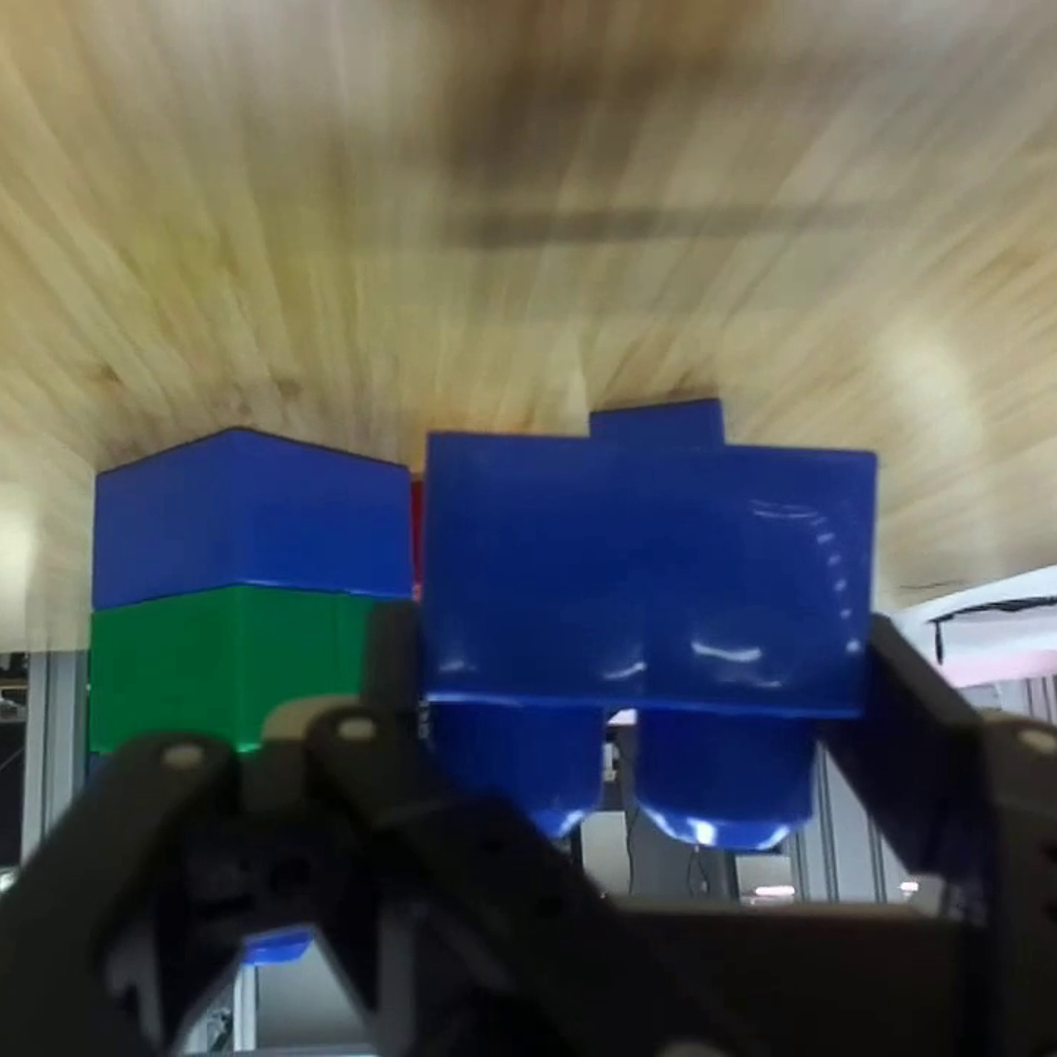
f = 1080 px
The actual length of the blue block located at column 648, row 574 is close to 5.9 cm.
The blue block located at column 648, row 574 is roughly 3.5 cm across.
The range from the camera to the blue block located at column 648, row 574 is 14.1 cm.
